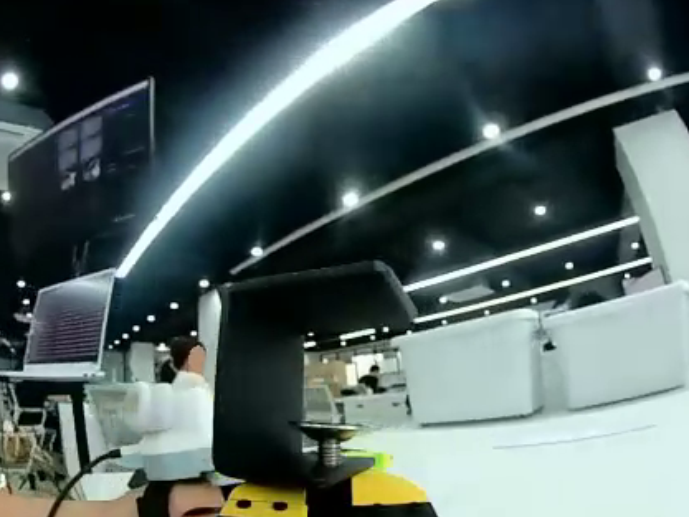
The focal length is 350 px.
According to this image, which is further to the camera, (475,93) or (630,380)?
(475,93)

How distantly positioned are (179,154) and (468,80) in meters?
2.536

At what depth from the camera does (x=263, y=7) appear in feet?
5.789

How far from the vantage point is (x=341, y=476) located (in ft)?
0.270

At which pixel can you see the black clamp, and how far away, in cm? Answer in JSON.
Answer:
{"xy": [288, 362], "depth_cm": 10.9}

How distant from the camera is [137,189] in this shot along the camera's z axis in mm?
675

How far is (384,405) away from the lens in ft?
9.648

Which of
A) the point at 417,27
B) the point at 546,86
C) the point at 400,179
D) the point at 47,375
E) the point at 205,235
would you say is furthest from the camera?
the point at 205,235

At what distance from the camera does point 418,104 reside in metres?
2.601

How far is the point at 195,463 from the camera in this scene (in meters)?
0.190

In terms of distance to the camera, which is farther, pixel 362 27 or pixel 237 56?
pixel 237 56

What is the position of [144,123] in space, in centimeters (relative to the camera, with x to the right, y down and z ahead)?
(-45.1, -32.4, 66.2)

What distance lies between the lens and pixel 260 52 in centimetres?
207.8

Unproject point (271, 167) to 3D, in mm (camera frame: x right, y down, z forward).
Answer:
(-689, -883, 3228)

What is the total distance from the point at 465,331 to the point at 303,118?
2367 mm

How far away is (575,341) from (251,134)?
90.54 inches

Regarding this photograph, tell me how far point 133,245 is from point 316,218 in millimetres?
2233

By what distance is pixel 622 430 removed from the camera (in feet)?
1.215
